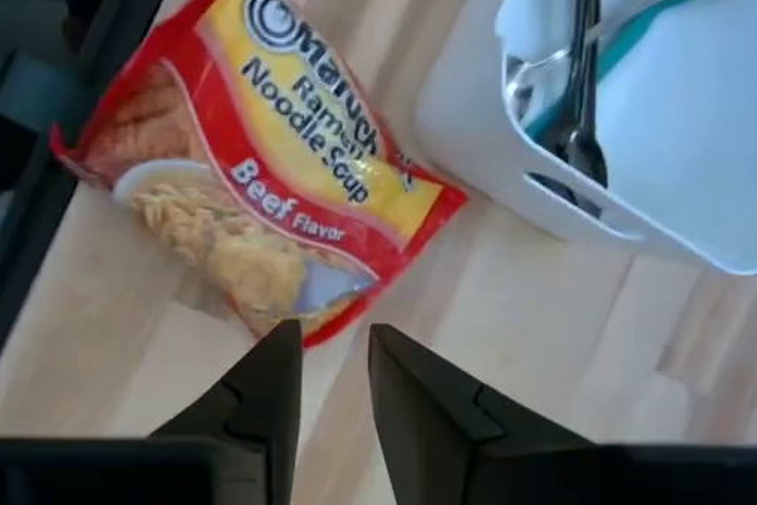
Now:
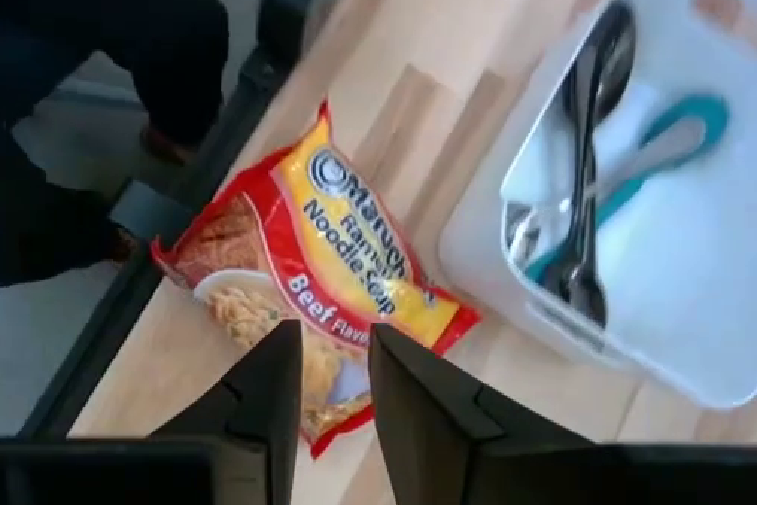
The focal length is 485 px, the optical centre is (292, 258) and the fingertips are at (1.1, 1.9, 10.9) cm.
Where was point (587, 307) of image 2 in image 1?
[586, 175]
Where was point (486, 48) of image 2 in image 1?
out of view
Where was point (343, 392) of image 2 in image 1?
[313, 300]
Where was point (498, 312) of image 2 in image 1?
[485, 189]
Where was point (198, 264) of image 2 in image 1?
[114, 158]
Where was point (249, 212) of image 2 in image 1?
[172, 83]
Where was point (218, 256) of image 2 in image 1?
[137, 146]
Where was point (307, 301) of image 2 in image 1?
[259, 194]
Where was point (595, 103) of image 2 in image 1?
out of view
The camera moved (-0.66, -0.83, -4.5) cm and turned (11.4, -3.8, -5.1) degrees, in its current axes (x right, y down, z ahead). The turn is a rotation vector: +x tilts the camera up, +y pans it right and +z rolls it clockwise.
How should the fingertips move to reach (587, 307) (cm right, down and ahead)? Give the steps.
In image 1: (586, 175)
Lens distortion: small
With the camera's turn undone = (586, 175) rotated by (-11.4, 3.8, 5.1) degrees = (631, 299)
Disparity in x = 631 - 587 = 44 px
Pixels from centre = 631 - 292 = 339 px
Depth = (focal length * move right - pixels from centre * move ahead) / disparity = (485 * (-0.66) - 339 * (-4.5)) / 44 = (-320.1 - (-1525.5)) / 44 = 1205.4 / 44 = 27.4 cm
Right of the camera ~ 16.8 cm
Down from the camera ~ 2.8 cm
Offset = (right, down, depth) - fingertips = (16.8, 2.8, 27.4) - (1.1, 1.9, 10.9) = (15.7, 0.9, 16.5) cm
Between the fingers? no
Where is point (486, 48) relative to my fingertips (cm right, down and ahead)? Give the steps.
In image 1: out of view, so can't triangulate
Depth ~ 29.8 cm
Right of the camera = (x - centre x) * depth / focal length = (486 - 292) * 29.8 / 485 = 11.9 cm
Down from the camera = (y - centre y) * depth / focal length = (48 - 258) * 29.8 / 485 = -12.9 cm
Offset = (right, down, depth) - fingertips = (11.9, -12.9, 29.8) - (1.1, 1.9, 10.9) = (10.8, -14.8, 18.9) cm
Between the fingers? no
